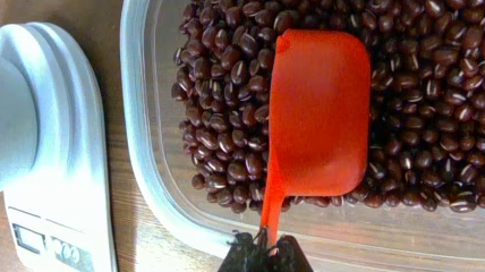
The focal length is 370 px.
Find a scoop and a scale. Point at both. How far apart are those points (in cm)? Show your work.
Scoop: at (322, 68), depth ~ 11.0 cm
Scale: at (57, 198), depth ~ 28.9 cm
Gap in the image plane ~ 20.1 cm
Depth gap = 28.9 - 11.0 = 17.9 cm
Straight-line distance = sqrt(gap in the image plane**2 + depth gap**2) = sqrt(20.1**2 + 17.9**2) = 26.9 cm
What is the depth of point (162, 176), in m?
0.145
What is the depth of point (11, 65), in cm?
26.6
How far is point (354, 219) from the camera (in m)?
0.176
